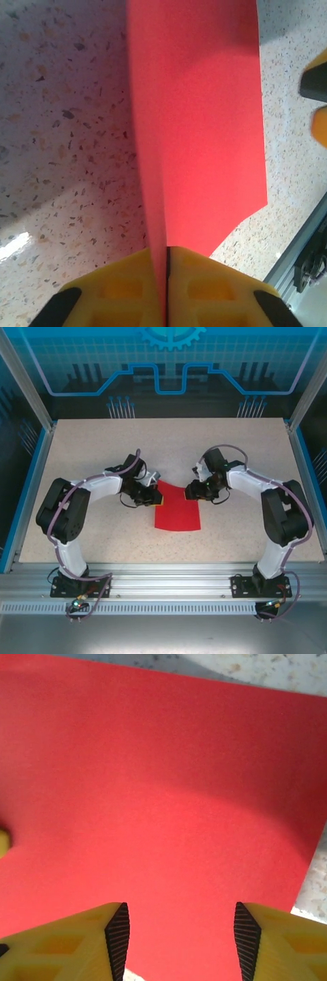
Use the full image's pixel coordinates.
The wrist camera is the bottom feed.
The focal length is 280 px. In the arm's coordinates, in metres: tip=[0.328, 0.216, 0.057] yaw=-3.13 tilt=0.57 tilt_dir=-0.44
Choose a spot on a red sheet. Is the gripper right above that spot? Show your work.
Red sheet: at (155, 784)
Spot straight below the gripper: (228, 869)
Gap right in the image ≈ -0.036 m
Gap up in the image ≈ 0.039 m
Image right, in the arm's axes = (cos(yaw), sin(yaw)) = (cos(-3.13), sin(-3.13)) = (-1.000, -0.012)
Image up, in the arm's axes = (-sin(yaw), cos(yaw)) = (0.012, -1.000)
Move = gap right · image right + gap up · image up = -0.036 · (-1.000, -0.012) + 0.039 · (0.012, -1.000) = (0.036, -0.039) m
Goal = tip + move = (0.328, 0.216) + (0.036, -0.039) = (0.364, 0.177) m
Length of the move = √(0.036² + (-0.039)²) = 0.053 m
Lined up (within 0.02 m)? 0.053 ≥ 0.02, so no
